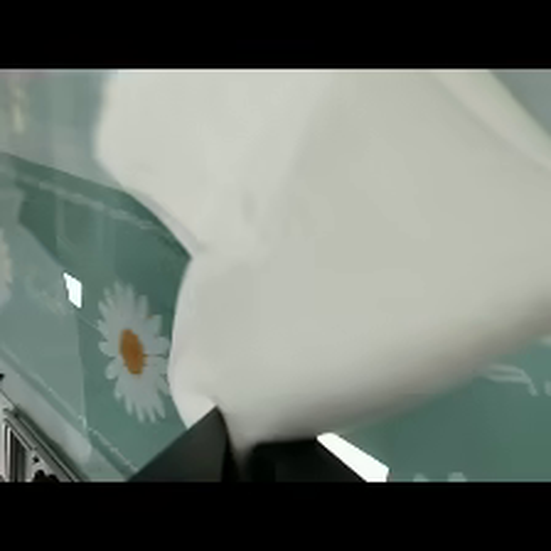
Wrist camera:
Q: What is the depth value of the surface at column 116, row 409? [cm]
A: 54.0 cm
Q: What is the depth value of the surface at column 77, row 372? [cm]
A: 59.3 cm
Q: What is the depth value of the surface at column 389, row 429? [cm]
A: 30.0 cm
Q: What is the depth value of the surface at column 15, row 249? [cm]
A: 65.2 cm
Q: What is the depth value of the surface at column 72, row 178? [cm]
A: 51.2 cm
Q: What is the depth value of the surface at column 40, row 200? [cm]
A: 57.6 cm
